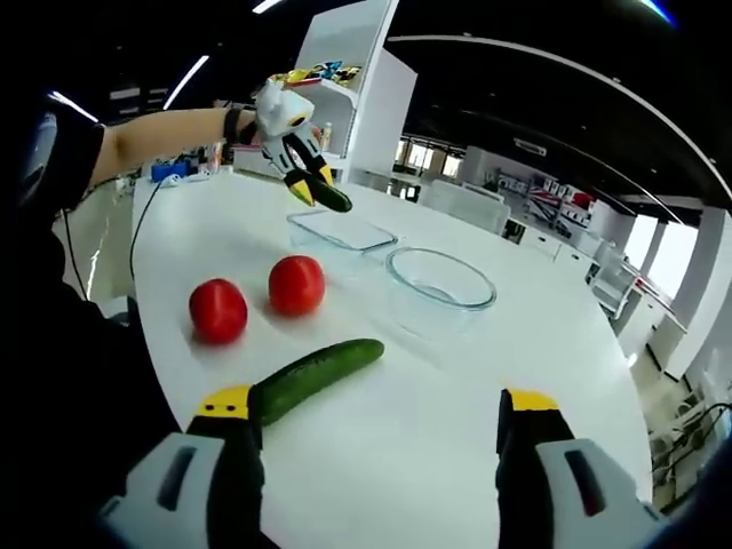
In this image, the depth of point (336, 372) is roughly 202 mm.
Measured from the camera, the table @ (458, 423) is 196 mm away.
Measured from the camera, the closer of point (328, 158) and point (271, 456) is point (271, 456).
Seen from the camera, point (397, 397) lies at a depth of 216 mm.
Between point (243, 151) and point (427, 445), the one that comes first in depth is point (427, 445).
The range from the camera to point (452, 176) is 6366 mm.
